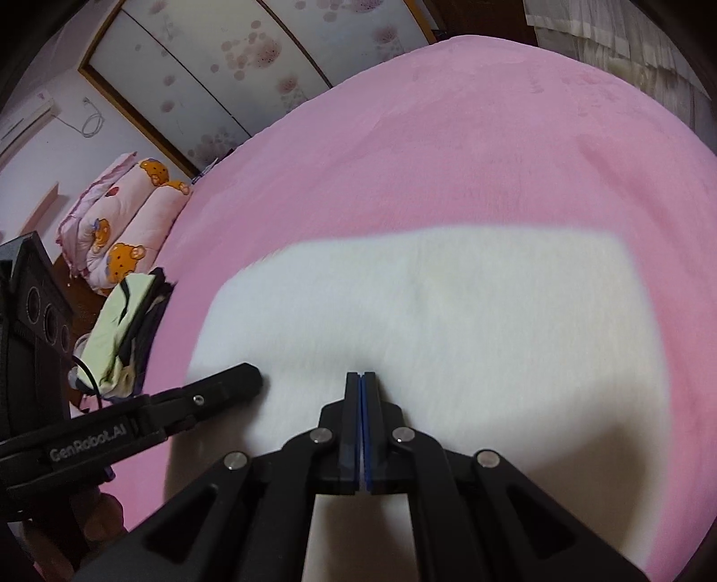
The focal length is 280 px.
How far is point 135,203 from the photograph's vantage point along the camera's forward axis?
0.935m

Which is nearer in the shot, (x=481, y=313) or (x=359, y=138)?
(x=481, y=313)

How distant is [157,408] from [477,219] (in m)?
0.245

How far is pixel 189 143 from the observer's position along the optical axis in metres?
1.659

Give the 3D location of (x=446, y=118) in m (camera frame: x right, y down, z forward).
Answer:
(0.119, -0.250, 0.289)

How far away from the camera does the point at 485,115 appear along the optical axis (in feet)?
0.824

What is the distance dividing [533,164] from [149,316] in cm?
66.2

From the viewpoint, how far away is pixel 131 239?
891 mm

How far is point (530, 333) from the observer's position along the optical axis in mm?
120

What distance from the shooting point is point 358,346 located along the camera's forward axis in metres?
0.162

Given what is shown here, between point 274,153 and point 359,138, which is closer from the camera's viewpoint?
point 359,138

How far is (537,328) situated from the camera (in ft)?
0.392

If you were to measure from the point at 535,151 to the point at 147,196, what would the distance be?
1529mm

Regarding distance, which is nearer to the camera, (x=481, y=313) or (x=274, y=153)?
(x=481, y=313)

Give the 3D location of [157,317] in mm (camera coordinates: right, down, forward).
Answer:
(-416, 24, 462)

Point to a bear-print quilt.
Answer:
(126, 220)

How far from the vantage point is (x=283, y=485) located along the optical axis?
0.057 m

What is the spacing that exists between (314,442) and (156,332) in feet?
1.782
